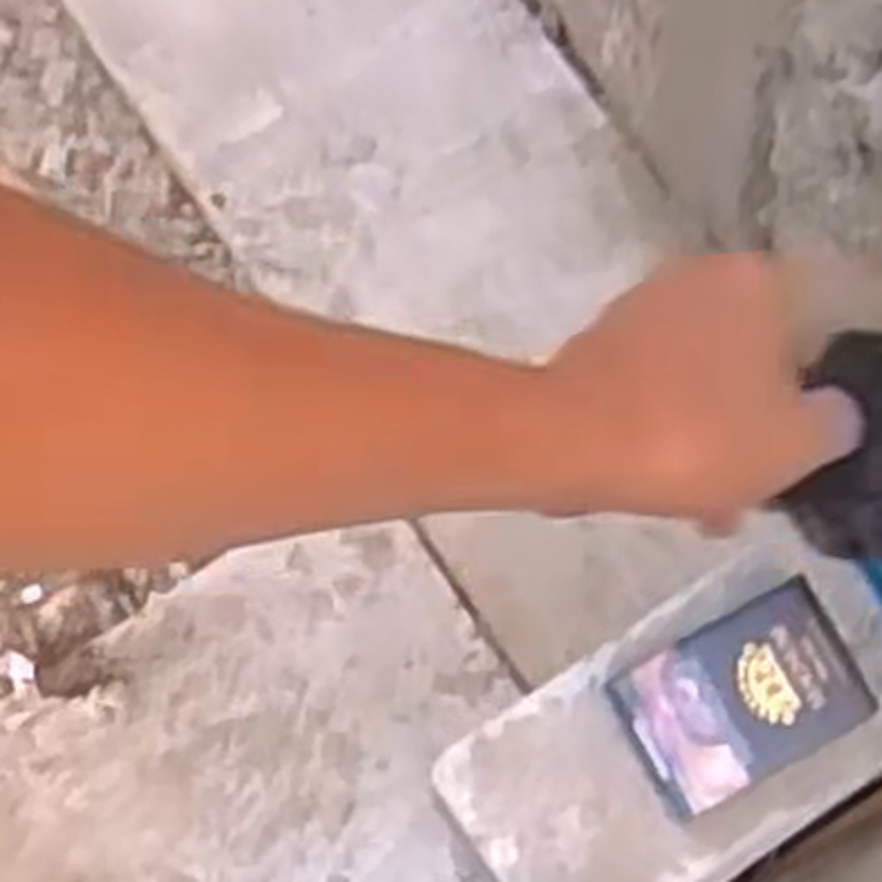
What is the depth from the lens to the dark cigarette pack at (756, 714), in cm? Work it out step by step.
Edges: (635, 754), (847, 643)
True size across the view ≈ 9.3 cm
Size in the image = √((847 - 635)² + (754 - 643)²) = 239 px
Focal length ≈ 1740 px
Distance = focal length × true size / size in the image = 1740 × 9.3 / 239 = 67.7 cm
